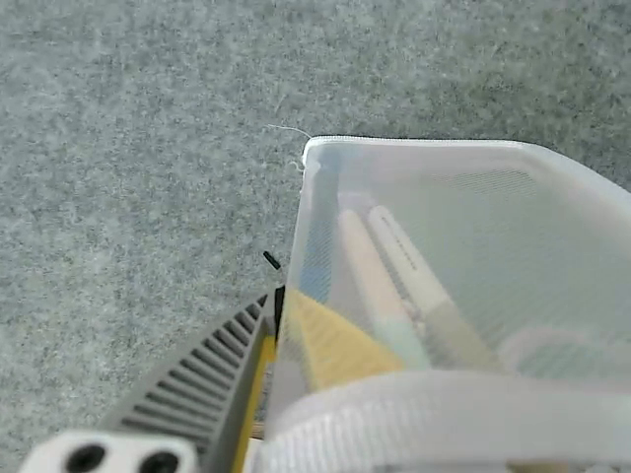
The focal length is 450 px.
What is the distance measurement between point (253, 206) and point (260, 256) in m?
0.030

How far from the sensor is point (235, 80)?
248mm

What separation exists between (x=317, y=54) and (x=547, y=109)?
0.138 metres

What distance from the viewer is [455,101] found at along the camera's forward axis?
258mm

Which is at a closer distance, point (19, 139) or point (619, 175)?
point (19, 139)

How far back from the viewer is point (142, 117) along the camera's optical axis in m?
0.248

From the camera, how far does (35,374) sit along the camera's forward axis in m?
0.261

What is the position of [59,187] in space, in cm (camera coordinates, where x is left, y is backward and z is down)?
(13.6, -25.0, -2.4)

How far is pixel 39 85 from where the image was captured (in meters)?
0.242

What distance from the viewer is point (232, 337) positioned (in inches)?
3.41

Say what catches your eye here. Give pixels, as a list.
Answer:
- translucent mesh pouch (463, 247)

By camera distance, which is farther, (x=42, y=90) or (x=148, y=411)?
(x=42, y=90)

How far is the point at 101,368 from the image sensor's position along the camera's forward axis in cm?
26.1

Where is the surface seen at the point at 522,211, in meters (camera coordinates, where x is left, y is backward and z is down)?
(-0.095, -0.197, -0.009)

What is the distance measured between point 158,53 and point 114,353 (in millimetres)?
170

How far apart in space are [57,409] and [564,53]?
1.181 feet

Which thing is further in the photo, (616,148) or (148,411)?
(616,148)

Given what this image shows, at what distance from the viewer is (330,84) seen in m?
0.252
